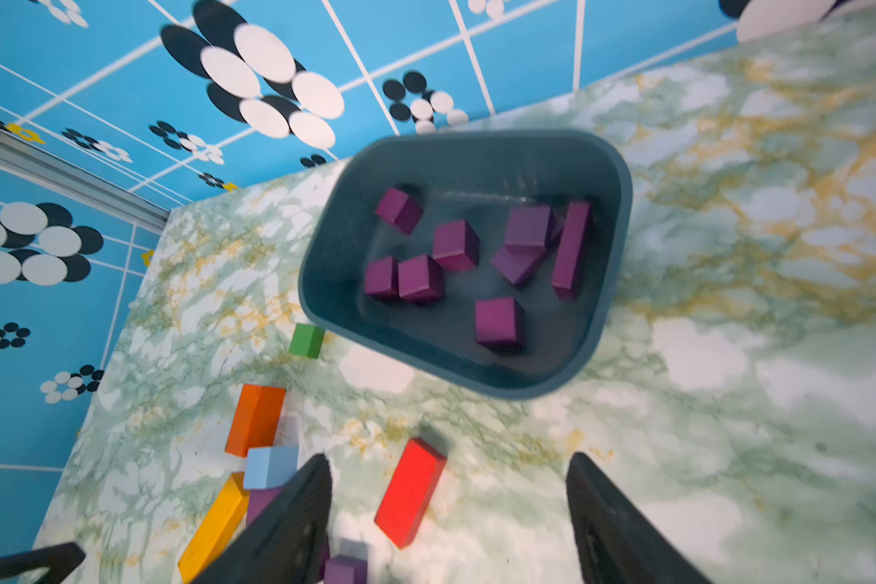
Query: I want to know the distance between the gripper fingertips and the purple brick at [419, 272]. Give it in millimeters.
Result: 183
Query: Along the gripper's pointing direction, would the small dark purple wooden block at [380, 284] lie beyond a 100 mm advance? (Y/N)
Result: Y
Query: Tell me how much farther the gripper must advance to line up with the purple cube at [455, 252]. Give it in millimeters.
Result: 181
Query: What direction, left or right, puts the gripper in line with the small dark purple wooden block at [380, 284]?
Result: left
